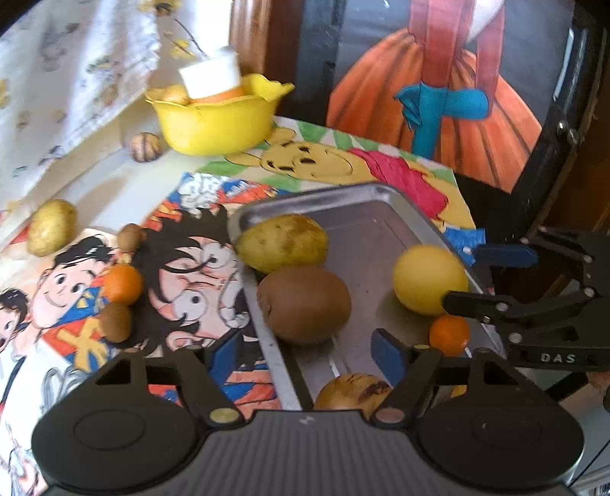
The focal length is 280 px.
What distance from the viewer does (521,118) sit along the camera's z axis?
0.526m

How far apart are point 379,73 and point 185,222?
0.600 meters

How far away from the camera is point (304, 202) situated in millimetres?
301

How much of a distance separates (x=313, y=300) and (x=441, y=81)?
2.238 ft

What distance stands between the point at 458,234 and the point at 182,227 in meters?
0.303

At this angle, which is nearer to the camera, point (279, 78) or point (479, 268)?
point (479, 268)

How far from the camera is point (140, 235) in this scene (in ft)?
0.775

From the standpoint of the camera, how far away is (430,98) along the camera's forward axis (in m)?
0.575

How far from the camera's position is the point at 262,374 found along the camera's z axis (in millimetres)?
181

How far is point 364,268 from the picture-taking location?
0.254 metres

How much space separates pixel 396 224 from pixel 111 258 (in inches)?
11.86

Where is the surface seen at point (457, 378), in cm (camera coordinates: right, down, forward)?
(5.1, 3.9, 8.0)

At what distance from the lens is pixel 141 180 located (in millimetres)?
328

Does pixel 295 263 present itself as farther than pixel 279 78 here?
No

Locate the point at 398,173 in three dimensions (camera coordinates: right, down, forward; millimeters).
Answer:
(143, -144, 415)

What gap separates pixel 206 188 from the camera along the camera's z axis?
31.5 centimetres

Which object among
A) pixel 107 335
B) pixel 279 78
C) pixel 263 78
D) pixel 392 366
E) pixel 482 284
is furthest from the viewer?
pixel 279 78

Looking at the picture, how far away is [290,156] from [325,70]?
374 mm

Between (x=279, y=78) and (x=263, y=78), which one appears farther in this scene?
(x=279, y=78)

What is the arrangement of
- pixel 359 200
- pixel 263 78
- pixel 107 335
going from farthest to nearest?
pixel 263 78 → pixel 359 200 → pixel 107 335

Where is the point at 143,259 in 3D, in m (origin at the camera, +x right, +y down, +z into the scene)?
(-0.153, -0.005, 0.233)

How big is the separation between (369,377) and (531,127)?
83.0 cm

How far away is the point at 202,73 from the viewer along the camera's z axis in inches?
11.31
